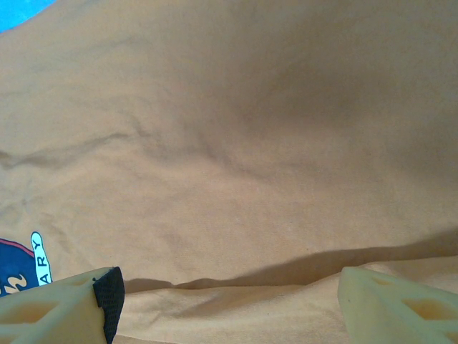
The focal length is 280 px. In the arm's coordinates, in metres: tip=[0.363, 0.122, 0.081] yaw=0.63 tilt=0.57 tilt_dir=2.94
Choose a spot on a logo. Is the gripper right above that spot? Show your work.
Logo: at (24, 266)
Going straight down, the gripper lands at: (280, 233)
Offset right in the image ≈ -0.227 m
Offset up in the image ≈ -0.051 m
Image right, in the arm's axes = (cos(yaw), sin(yaw)) = (cos(0.63), sin(0.63)) = (0.808, 0.589)
Image up, in the arm's axes = (-sin(yaw), cos(yaw)) = (-0.589, 0.808)
Move = offset right × image right + offset up × image up = -0.227 × (0.808, 0.589) + (-0.051) × (-0.589, 0.808) = (-0.153, -0.175) m
Goal = tip + move = (0.363, 0.122) + (-0.153, -0.175) = (0.210, -0.053) m
Length of the move = √((-0.153)² + (-0.175)²) = 0.232 m
Lined up (within 0.02 m)? 0.232 ≥ 0.02, so no
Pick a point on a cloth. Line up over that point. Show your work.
Cloth: at (236, 150)
Going straight down, the gripper lands at: (280, 233)
Offset right in the image ≈ -0.026 m
Offset up in the image ≈ 0.046 m
Image right, in the arm's axes = (cos(yaw), sin(yaw)) = (cos(0.63), sin(0.63)) = (0.808, 0.589)
Image up, in the arm's axes = (-sin(yaw), cos(yaw)) = (-0.589, 0.808)
Move = offset right × image right + offset up × image up = -0.026 × (0.808, 0.589) + 0.046 × (-0.589, 0.808) = (-0.048, 0.022) m
Goal = tip + move = (0.363, 0.122) + (-0.048, 0.022) = (0.315, 0.144) m
Length of the move = √((-0.048)² + 0.022²) = 0.053 m
Lined up before the move (within 0.02 m)? 0.053 ≥ 0.02, so no
